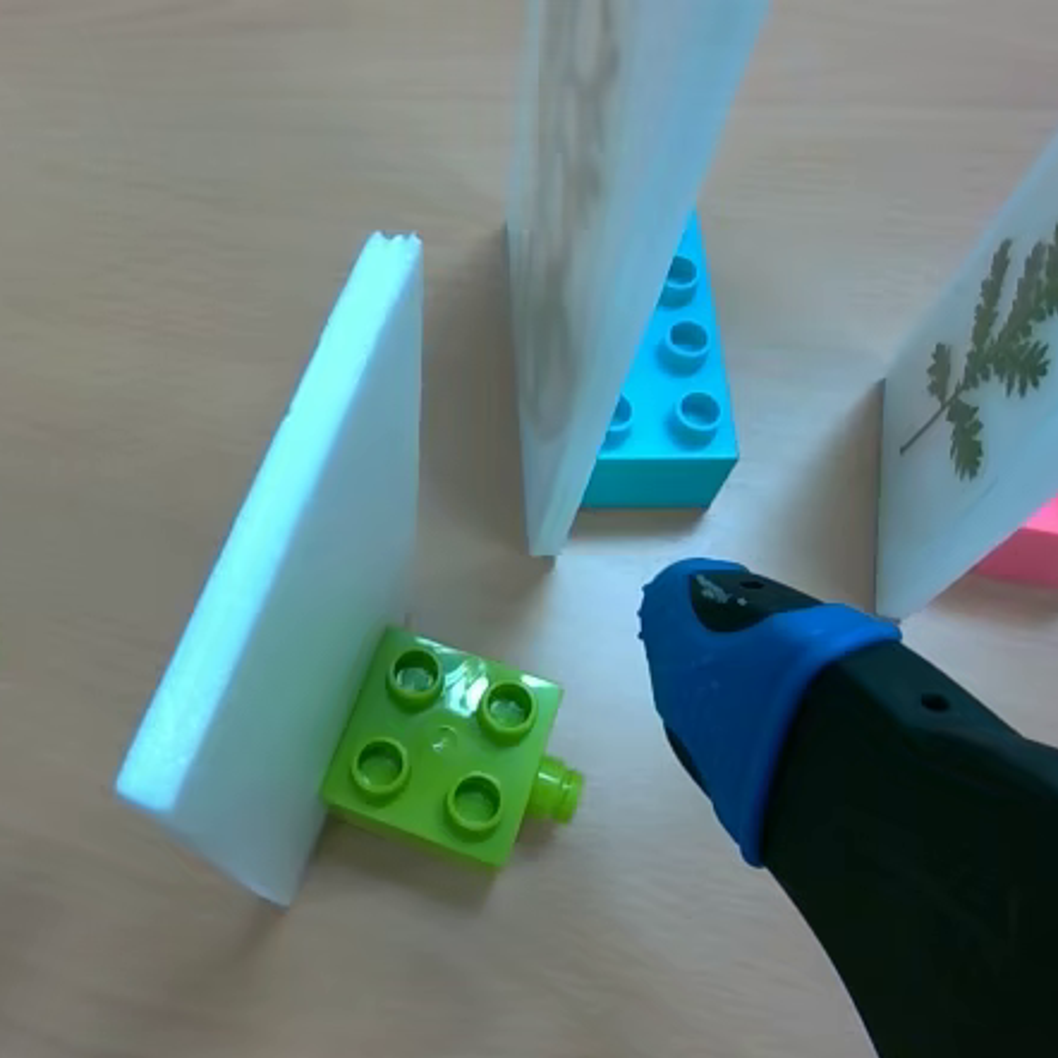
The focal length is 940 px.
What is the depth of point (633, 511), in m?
0.192
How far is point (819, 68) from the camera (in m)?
0.238
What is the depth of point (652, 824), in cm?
16.7
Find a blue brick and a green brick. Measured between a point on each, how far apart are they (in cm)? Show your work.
Blue brick: at (669, 444), depth ≈ 17.4 cm
Green brick: at (441, 767), depth ≈ 15.3 cm
Gap in the image plane ≈ 7.0 cm
Depth gap = 17.4 − 15.3 = 2.1 cm
Straight-line distance = √(gap in the image plane² + depth gap²) = √(7.0² + 2.1²) = 7.3 cm
